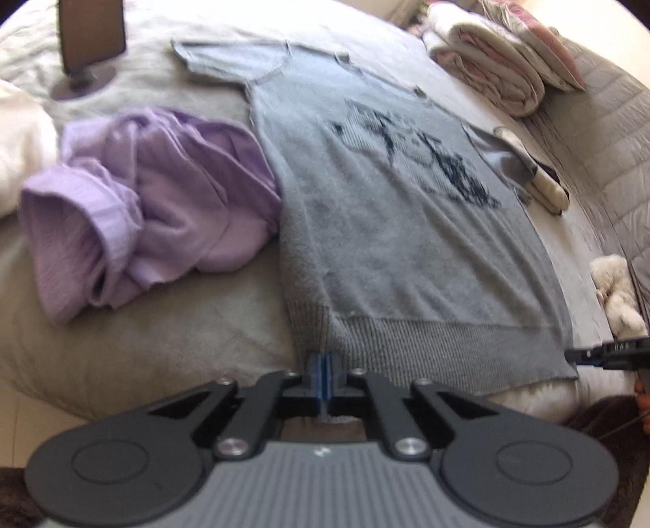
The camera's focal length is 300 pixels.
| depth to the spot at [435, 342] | 8.4 inches |
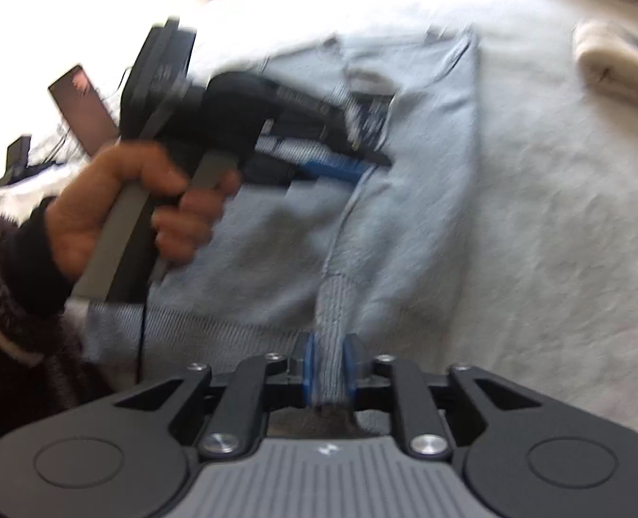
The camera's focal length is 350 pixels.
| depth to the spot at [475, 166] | 10.5 inches |
